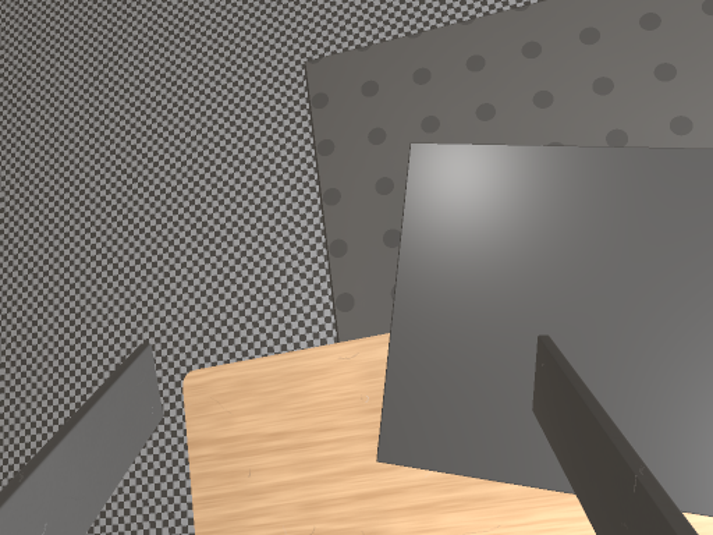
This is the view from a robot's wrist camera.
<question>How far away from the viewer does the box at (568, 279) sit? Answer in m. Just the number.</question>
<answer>0.304</answer>
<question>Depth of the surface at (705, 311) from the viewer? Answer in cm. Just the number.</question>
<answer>28.5</answer>
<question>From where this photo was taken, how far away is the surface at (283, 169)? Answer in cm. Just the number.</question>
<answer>125.4</answer>
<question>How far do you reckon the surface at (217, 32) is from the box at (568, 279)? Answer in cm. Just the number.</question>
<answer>133.2</answer>
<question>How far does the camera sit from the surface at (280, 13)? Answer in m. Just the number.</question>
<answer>1.345</answer>
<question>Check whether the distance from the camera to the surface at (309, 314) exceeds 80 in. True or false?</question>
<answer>false</answer>
